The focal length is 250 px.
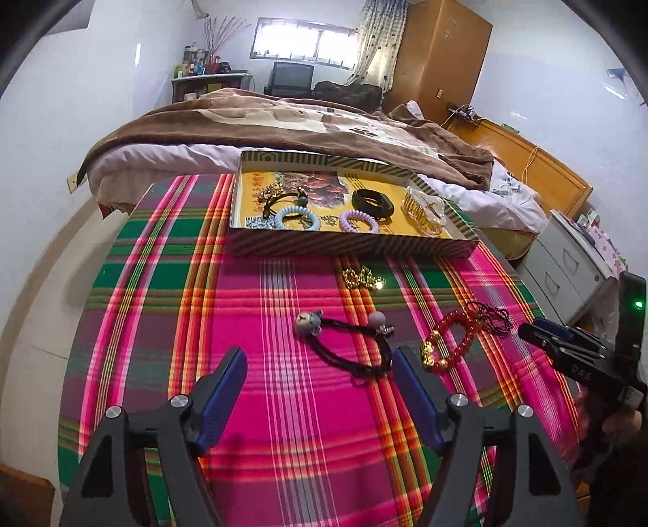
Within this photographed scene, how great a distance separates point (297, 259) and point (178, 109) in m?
0.946

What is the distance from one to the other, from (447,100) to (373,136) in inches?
54.72

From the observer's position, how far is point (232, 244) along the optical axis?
22.2cm

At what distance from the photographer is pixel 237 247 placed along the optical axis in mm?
226

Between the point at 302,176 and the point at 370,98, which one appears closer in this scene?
the point at 302,176

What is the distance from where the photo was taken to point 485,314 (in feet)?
0.763

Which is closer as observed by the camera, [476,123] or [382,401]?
[382,401]

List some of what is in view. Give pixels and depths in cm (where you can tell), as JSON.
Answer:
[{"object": "striped cardboard tray", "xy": [348, 245], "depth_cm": 25.4}, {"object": "clear-and-gold bracelet", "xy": [425, 211]}, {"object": "red bead bracelet", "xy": [452, 341]}, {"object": "black band", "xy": [373, 202]}, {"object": "brown blanket", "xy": [284, 126], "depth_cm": 80.4}, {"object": "blue coil tie", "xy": [297, 218]}]

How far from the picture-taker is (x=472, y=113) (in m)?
1.410

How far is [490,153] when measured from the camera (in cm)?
106.7

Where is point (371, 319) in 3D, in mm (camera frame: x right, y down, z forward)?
(42, 30, 203)

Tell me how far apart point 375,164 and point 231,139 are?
1.394ft

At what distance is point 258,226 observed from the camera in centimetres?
27.1

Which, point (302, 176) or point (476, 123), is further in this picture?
point (476, 123)

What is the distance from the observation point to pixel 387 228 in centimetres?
32.0

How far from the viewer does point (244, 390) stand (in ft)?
0.496

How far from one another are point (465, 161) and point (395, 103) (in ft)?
4.840

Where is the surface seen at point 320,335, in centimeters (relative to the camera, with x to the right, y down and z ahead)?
(-0.1, 4.1, 19.4)
